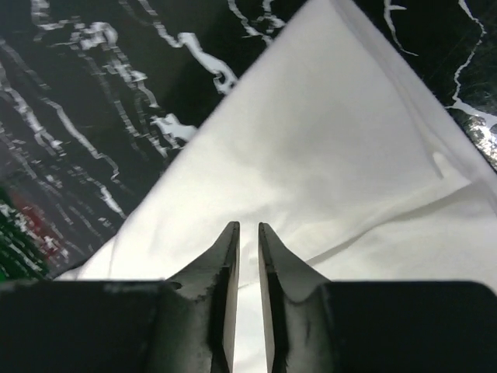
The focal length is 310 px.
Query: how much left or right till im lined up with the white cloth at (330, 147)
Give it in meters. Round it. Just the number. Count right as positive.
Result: 0.04
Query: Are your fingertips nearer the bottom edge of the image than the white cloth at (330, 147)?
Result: yes
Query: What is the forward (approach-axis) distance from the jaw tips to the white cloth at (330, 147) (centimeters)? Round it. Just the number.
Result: 4
